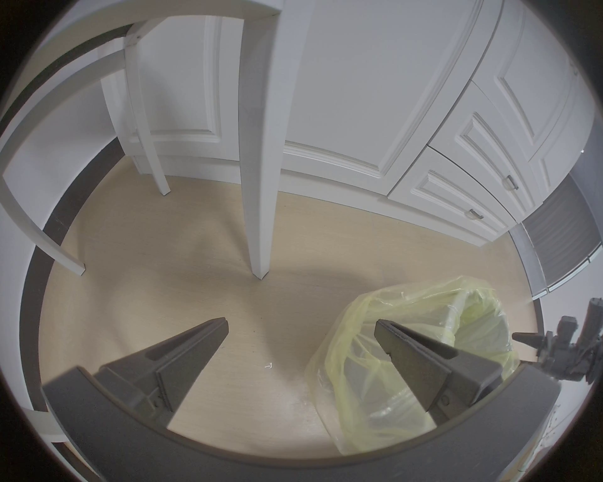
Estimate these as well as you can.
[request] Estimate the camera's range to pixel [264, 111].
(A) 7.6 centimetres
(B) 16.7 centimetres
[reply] (A)
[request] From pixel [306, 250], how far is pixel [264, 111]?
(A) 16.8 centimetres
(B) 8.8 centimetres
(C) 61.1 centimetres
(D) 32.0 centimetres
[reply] (D)
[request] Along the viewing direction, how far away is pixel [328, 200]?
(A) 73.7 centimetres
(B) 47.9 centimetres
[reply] (B)
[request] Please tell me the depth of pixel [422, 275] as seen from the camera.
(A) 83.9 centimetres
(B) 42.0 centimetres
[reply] (B)
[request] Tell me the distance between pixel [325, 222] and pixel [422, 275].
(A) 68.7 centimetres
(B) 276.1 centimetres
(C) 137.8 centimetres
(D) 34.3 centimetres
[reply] (D)
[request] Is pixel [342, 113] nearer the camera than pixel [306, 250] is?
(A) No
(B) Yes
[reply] (B)
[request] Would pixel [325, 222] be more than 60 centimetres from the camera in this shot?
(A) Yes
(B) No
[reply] (B)
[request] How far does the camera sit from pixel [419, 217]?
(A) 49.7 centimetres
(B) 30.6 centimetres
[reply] (A)
